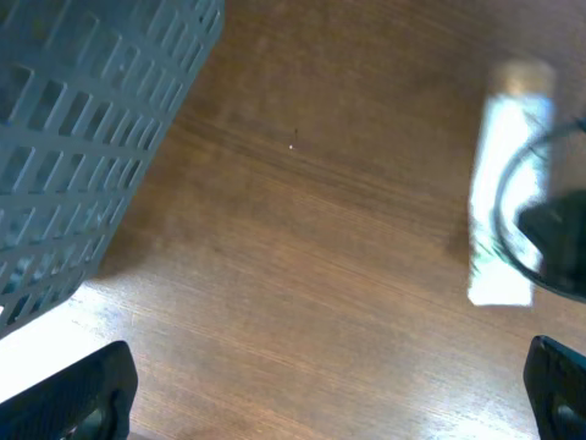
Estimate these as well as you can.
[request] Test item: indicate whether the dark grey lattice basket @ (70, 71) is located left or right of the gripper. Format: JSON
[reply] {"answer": "left"}
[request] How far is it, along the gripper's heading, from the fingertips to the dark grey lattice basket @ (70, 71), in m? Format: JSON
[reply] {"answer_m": 0.140}
